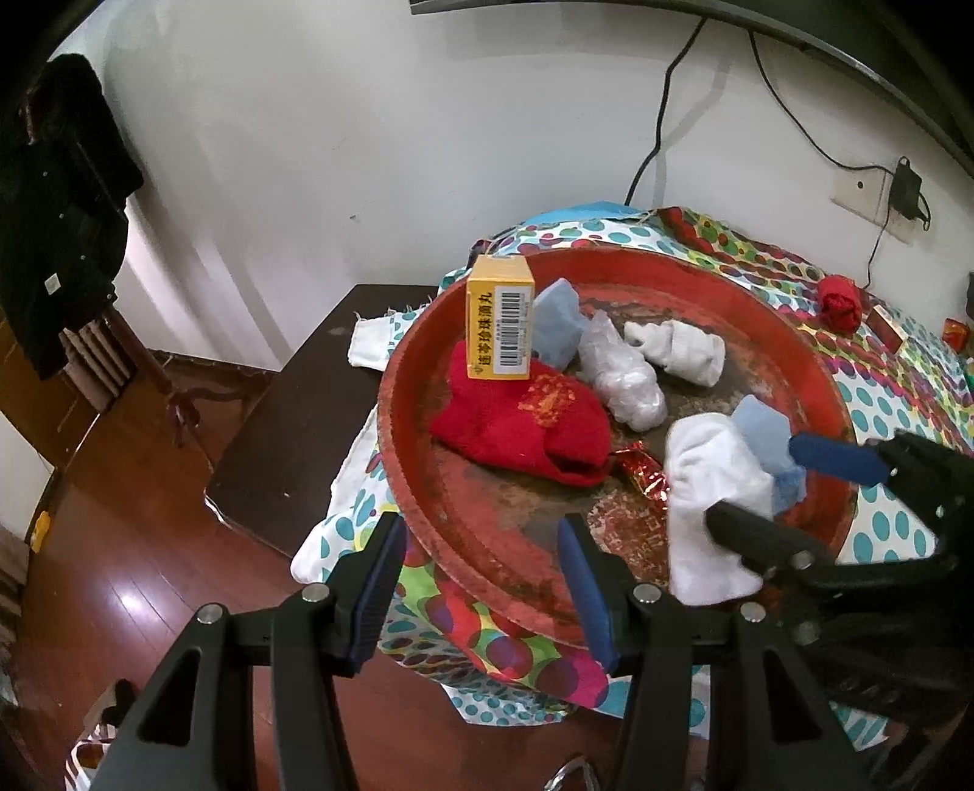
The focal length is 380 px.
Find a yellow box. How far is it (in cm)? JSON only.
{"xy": [498, 284], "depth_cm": 15.8}
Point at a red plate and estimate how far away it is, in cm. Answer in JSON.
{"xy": [488, 526], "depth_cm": 20.1}
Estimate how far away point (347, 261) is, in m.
0.643
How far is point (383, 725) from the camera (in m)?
0.572
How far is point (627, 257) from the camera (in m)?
0.306
